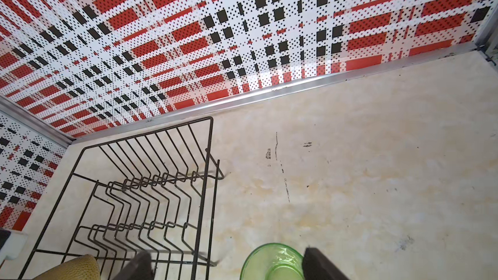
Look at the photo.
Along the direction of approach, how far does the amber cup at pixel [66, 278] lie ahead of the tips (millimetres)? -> 125 millimetres
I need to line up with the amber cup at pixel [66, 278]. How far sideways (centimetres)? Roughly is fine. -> 24 centimetres to the left
